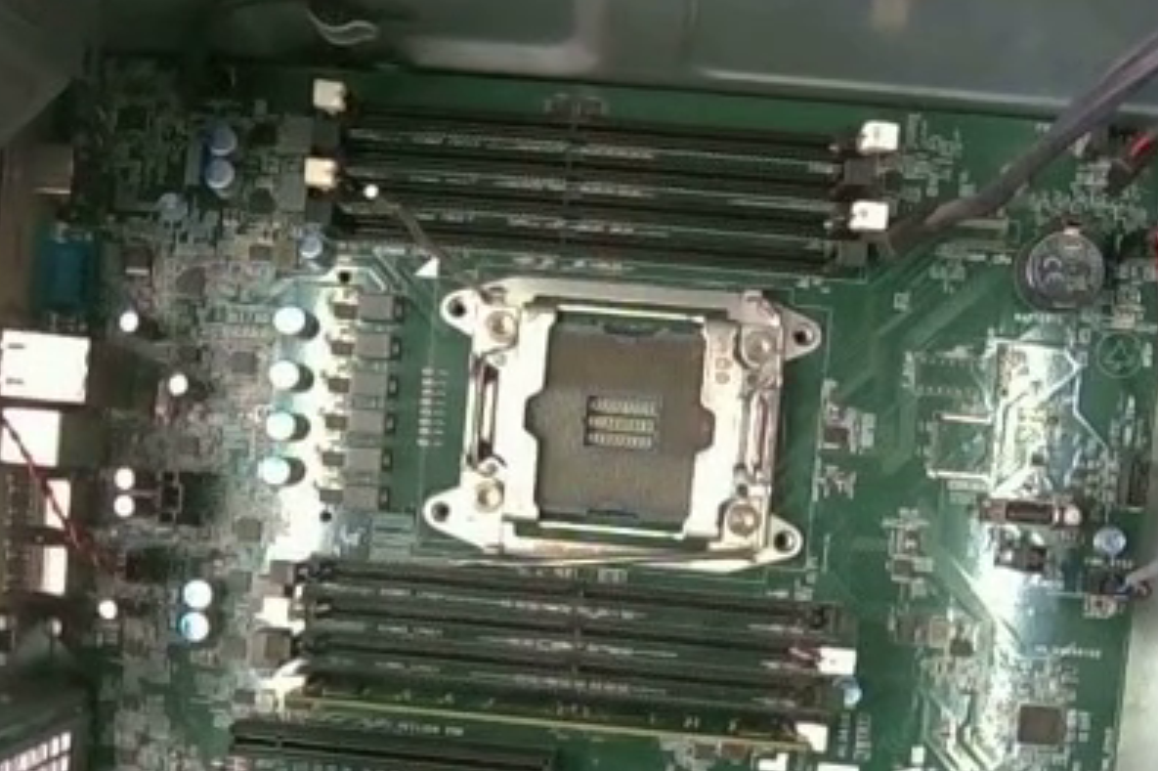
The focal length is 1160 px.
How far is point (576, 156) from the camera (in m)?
0.315
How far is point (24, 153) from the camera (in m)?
0.299
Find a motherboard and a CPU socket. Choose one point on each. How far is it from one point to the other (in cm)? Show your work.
Motherboard: at (593, 517), depth ≈ 31.8 cm
CPU socket: at (625, 400), depth ≈ 31.6 cm
Offset in the image plane ≈ 3.3 cm
Depth offset = 31.8 − 31.6 = 0.2 cm
Total distance = √(offset in the image plane² + depth offset²) = √(3.3² + 0.2²) = 3.3 cm
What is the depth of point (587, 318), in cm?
31.6
